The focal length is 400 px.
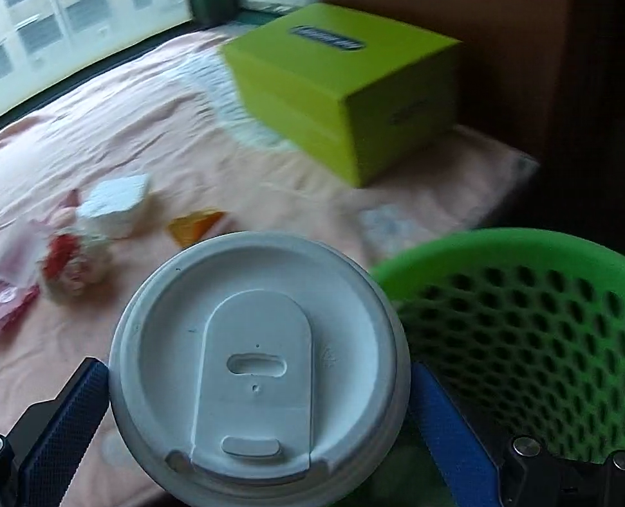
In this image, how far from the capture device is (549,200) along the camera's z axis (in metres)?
0.383

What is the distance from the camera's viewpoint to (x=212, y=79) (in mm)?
522

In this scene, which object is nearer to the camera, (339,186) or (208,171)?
(339,186)

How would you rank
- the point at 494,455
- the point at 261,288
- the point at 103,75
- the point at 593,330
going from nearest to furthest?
the point at 494,455, the point at 261,288, the point at 593,330, the point at 103,75

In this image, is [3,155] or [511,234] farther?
[3,155]

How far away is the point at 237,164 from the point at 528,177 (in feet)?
0.892

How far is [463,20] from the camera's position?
0.297 m

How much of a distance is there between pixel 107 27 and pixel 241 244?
2.642 feet

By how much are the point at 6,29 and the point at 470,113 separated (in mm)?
788

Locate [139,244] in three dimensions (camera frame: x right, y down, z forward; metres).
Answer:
(-0.140, -0.008, 0.303)

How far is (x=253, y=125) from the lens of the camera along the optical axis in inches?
16.15

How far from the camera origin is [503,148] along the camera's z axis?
13.13 inches

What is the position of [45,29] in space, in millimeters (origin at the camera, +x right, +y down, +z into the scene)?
(-502, -447, 550)

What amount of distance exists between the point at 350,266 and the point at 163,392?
63mm

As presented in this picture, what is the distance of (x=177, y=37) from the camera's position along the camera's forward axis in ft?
2.293

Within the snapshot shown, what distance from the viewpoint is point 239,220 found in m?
0.308

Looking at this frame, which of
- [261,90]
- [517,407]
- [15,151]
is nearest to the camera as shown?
[517,407]

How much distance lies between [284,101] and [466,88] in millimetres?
179

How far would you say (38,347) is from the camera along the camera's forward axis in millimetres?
241

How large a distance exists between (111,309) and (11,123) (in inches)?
21.57

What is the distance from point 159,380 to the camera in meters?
0.093

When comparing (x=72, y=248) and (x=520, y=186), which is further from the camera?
(x=520, y=186)

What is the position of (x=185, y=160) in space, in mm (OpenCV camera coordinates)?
(-126, -94, 378)
